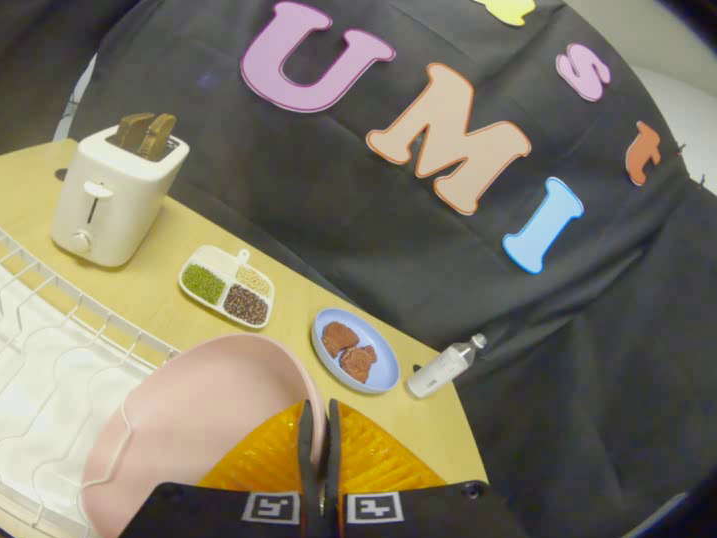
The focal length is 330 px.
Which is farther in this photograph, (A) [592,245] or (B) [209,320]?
(A) [592,245]

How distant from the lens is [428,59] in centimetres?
59.5

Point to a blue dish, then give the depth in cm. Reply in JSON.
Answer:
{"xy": [354, 350], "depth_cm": 58.6}

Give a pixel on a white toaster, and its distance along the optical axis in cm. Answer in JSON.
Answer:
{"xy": [115, 197], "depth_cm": 29.7}

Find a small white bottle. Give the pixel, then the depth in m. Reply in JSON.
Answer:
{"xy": [442, 366], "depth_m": 0.594}

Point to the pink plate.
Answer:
(198,424)

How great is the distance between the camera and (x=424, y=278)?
2.830 ft

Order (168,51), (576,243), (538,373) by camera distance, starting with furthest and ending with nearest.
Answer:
(538,373)
(576,243)
(168,51)

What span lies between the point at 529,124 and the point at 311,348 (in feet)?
2.60

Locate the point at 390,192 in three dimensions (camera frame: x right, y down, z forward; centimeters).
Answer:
(7.7, -20.5, 74.7)

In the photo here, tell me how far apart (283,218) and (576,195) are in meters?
0.82

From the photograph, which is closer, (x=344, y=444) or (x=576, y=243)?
(x=344, y=444)

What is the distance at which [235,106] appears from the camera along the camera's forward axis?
0.61 m

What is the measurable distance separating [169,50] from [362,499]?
91.5cm

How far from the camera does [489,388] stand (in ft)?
3.46

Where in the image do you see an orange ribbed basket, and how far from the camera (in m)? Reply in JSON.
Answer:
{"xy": [367, 459], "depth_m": 0.088}

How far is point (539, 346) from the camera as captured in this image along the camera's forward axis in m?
1.01

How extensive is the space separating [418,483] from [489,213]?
0.82 m

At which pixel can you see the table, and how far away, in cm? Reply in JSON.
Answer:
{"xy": [147, 288], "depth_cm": 39.9}

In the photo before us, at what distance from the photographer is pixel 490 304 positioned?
2.996ft

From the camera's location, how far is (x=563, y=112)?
2.164 ft

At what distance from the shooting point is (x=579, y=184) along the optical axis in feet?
2.49

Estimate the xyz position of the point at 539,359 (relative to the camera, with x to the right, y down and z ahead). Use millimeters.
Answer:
(640, 351, 978)
